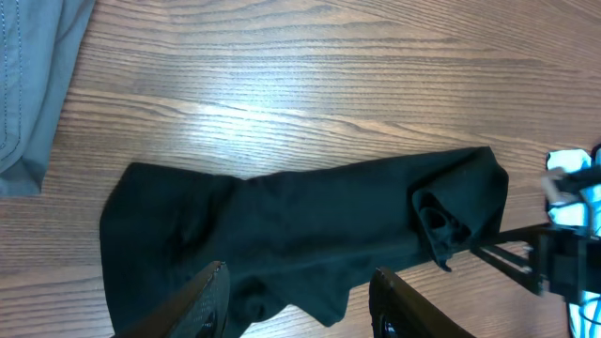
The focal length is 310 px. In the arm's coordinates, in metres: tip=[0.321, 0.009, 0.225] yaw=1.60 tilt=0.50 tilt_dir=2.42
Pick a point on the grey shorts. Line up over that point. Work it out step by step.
Grey shorts: at (33, 75)
Spot straight below the gripper: (221, 181)
Gap right in the image: about -0.123 m
Gap up in the image: about 0.082 m
Image right, in the arm's axes = (cos(yaw), sin(yaw)) = (cos(1.60), sin(1.60)) = (-0.029, 1.000)
Image up, in the arm's axes = (-sin(yaw), cos(yaw)) = (-1.000, -0.029)
Move = gap right * image right + gap up * image up = -0.123 * (-0.029, 1.000) + 0.082 * (-1.000, -0.029) = (-0.078, -0.125) m
New position = tip + move = (0.321, 0.009) + (-0.078, -0.125) = (0.243, -0.116) m
Length of the move = sqrt((-0.078)^2 + (-0.125)^2) = 0.147 m
Lined up before moving (within 0.02 m)? 0.147 >= 0.02, so no
